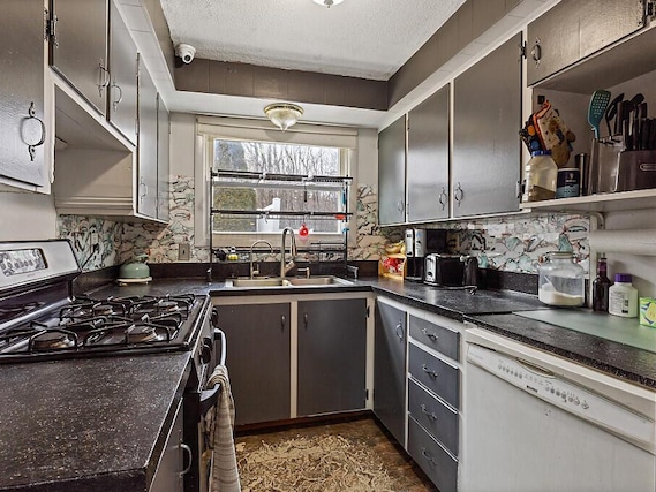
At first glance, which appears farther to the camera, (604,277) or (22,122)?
(604,277)

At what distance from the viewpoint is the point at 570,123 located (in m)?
1.58

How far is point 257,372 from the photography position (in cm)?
229

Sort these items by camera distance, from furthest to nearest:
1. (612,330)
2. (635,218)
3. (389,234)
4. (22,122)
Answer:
(389,234) → (635,218) → (612,330) → (22,122)

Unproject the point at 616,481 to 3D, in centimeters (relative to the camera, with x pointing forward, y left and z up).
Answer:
(90, -68, -56)

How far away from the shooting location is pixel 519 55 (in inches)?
63.8

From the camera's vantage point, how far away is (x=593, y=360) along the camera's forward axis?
0.99 m

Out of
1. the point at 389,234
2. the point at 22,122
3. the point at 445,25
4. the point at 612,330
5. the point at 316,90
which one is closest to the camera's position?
the point at 22,122

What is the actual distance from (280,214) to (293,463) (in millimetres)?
1718

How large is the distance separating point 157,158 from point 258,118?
89 centimetres

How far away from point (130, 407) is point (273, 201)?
2.46 m

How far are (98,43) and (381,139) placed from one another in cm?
220

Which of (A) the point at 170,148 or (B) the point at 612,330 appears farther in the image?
(A) the point at 170,148

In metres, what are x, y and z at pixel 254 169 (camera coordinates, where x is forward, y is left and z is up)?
(3.00, 0.59, 0.61)

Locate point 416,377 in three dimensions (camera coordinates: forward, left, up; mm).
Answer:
(1903, -446, -661)

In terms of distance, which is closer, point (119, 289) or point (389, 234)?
point (119, 289)

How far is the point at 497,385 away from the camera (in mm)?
1303

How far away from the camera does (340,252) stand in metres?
3.08

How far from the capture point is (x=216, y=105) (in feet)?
8.62

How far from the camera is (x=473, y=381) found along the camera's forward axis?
4.71 feet

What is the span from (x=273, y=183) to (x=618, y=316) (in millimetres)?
2315

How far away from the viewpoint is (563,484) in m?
1.04

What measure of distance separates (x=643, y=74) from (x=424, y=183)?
3.76ft
